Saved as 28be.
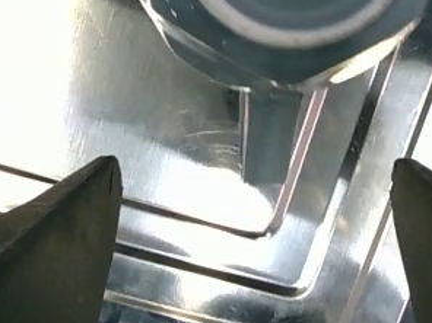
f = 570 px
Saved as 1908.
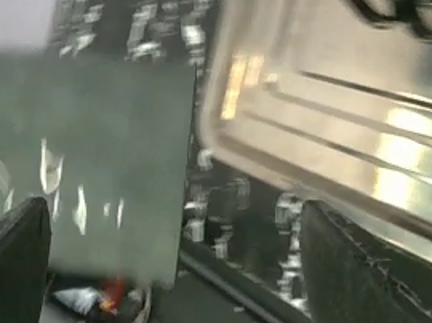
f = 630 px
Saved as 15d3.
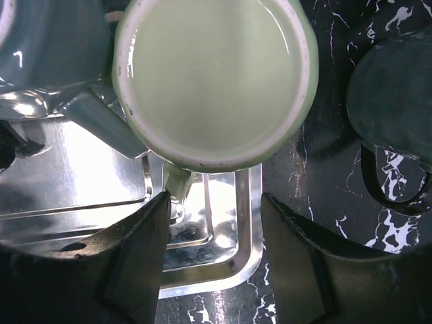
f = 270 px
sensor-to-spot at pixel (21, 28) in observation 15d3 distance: 70 mm.
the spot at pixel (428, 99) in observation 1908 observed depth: 392 mm.
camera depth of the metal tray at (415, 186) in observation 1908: 396 mm.
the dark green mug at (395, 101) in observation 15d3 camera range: 151 mm.
